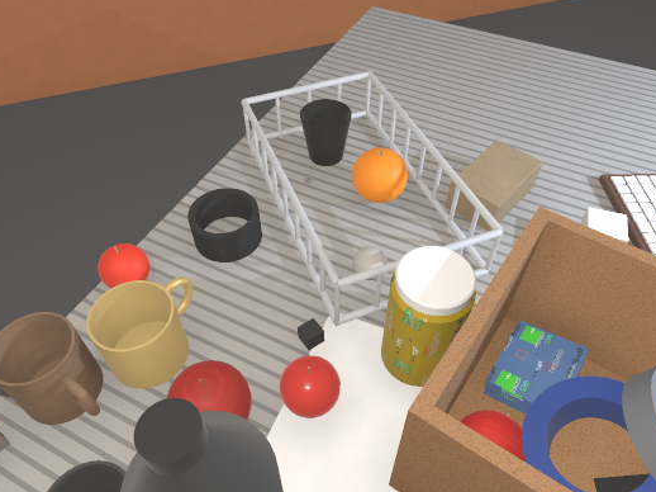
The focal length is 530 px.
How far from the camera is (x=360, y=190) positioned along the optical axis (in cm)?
74.6

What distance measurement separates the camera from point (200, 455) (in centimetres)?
24.3

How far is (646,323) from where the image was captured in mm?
525

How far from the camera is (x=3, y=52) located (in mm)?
2290

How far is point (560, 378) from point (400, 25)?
0.84 meters

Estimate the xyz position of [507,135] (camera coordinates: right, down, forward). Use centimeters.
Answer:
(29.7, -18.3, 88.5)

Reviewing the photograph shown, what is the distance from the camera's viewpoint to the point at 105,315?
587mm

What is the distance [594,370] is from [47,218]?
1.93 m

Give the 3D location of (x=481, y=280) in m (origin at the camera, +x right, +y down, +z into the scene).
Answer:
(0.198, 0.045, 0.686)

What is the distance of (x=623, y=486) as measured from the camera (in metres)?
0.47

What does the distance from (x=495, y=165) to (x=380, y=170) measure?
170 millimetres

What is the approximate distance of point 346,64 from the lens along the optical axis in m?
1.03

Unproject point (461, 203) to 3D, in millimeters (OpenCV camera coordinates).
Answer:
(187, -59, 747)

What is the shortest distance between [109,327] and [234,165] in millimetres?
336

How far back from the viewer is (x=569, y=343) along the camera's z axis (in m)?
0.58

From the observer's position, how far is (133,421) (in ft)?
1.85
